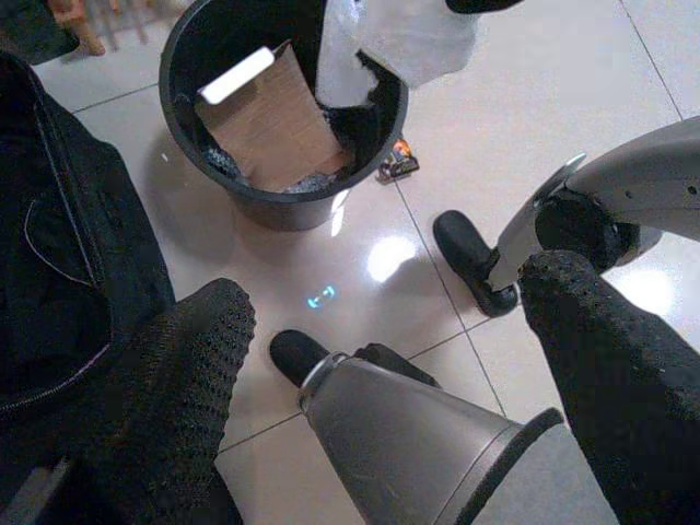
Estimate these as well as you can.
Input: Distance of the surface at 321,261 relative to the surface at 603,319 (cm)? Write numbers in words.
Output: Sixty centimetres.
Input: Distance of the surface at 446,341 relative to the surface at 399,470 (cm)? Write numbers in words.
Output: Fifty centimetres.
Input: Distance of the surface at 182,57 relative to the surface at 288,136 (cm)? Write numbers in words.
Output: Sixteen centimetres.
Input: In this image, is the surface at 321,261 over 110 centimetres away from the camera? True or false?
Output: False.
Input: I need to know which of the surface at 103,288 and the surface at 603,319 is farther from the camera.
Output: The surface at 103,288.
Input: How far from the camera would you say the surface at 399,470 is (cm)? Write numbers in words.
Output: Eighteen centimetres.
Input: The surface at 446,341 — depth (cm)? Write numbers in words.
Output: Sixty-seven centimetres.
